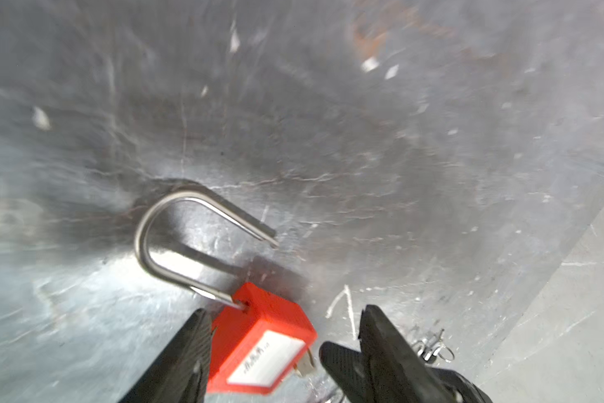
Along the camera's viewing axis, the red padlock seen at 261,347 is 5 inches out.
